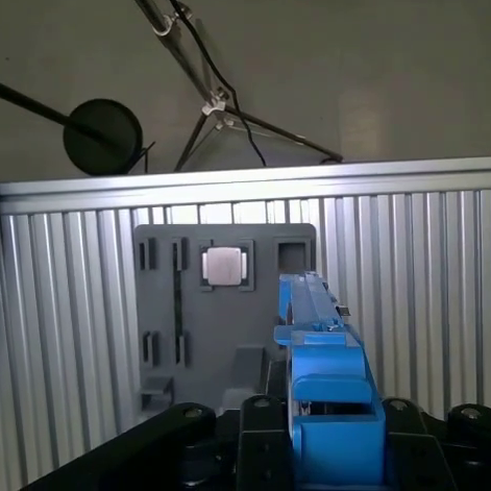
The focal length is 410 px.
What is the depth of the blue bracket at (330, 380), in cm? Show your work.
True size ~ 2.2 cm
Opposite edges: (287, 387), (370, 374)
Size in pixels = sqrt((370 - 287)**2 + (387 - 374)**2) = 84 px
Depth = focal length * true size / size in pixels = 410 * 2.2 / 84 = 10.7 cm
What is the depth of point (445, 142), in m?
1.246
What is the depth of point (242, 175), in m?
0.468
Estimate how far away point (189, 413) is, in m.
0.108
